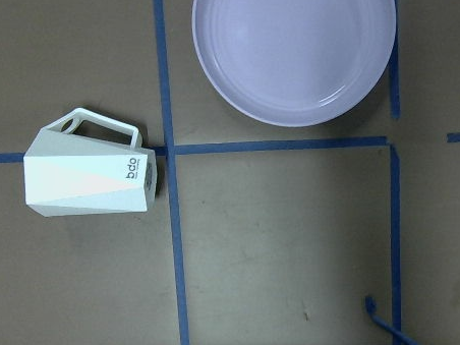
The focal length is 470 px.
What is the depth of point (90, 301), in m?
0.525
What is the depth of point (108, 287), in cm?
52.3
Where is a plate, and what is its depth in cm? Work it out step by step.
Location: (294, 31)
Edge pixels: (194, 41), (393, 41)
Size in pixels = 393 - 194 = 199 px
Real size: about 19.6 cm
Distance = focal length * real size / size in pixels = 470 * 19.6 / 199 = 46.3 cm
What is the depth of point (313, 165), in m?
0.506
